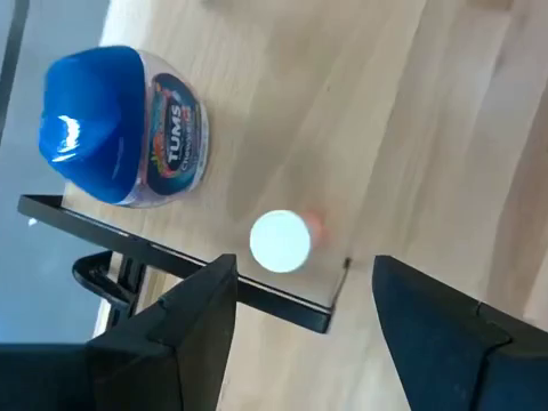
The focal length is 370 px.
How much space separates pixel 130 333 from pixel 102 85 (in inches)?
4.49

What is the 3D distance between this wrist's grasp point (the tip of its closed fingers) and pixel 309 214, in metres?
0.10

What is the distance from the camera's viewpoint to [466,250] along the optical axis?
1.069ft

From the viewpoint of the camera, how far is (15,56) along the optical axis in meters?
1.50

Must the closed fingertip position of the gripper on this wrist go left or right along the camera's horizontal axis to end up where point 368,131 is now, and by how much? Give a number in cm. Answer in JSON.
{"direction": "right", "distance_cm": 4.0}

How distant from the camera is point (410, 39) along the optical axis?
19.5cm

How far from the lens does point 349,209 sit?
206mm

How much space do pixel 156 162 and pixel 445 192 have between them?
0.863 ft

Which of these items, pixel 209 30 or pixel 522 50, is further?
pixel 522 50

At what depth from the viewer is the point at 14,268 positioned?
1.54 metres

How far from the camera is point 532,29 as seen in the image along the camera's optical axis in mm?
310

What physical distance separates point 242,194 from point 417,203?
18.9cm

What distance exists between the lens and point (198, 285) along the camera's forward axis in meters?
0.08

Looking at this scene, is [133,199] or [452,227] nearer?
[133,199]

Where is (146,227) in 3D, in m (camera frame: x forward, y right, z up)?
(0.240, -0.082, -0.014)

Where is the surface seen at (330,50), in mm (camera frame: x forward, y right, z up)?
(205, 32, 86)

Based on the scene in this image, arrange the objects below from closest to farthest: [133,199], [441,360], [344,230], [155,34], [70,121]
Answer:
[441,360] < [70,121] < [133,199] < [344,230] < [155,34]

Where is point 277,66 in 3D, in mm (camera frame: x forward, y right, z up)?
(214, 2, 80)

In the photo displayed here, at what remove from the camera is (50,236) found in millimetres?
1485

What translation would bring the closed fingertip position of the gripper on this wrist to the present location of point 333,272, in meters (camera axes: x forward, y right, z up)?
(0.101, 0.023, -0.018)

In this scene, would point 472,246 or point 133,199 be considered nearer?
point 133,199

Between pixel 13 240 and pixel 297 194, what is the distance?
172.2cm

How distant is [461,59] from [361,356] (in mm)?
288

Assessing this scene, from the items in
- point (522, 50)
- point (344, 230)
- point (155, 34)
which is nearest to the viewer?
point (344, 230)

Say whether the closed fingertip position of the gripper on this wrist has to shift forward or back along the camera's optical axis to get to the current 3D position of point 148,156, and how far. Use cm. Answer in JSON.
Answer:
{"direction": "forward", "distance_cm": 5.3}

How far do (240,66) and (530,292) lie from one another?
0.30 metres

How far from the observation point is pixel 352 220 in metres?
0.21
